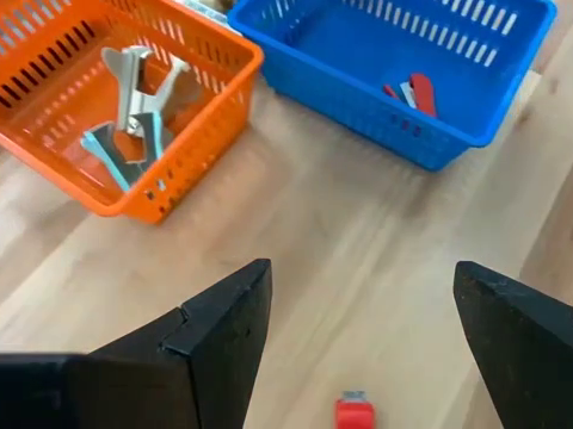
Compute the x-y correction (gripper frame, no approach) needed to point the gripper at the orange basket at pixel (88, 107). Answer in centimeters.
Aligning the claw with the orange basket at pixel (88, 107) in the tool frame takes 17.0 cm left and 3.8 cm up.

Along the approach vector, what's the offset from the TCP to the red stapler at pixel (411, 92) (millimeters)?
The red stapler at pixel (411, 92) is 163 mm ahead.

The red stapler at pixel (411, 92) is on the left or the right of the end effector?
Right!

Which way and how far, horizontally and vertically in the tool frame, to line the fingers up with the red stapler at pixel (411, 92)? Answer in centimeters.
The alignment correction needed for the red stapler at pixel (411, 92) in the gripper's frame is 4.0 cm right and 4.7 cm up.

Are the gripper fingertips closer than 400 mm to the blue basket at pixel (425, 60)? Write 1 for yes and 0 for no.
1

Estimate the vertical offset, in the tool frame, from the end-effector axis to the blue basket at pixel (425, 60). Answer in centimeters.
The gripper's vertical error to the blue basket at pixel (425, 60), expressed in its own frame, is 6.8 cm up.

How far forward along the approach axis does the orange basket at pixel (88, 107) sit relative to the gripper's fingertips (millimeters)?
164 mm ahead.

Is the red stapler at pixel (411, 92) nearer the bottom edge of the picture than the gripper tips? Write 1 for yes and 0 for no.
0.

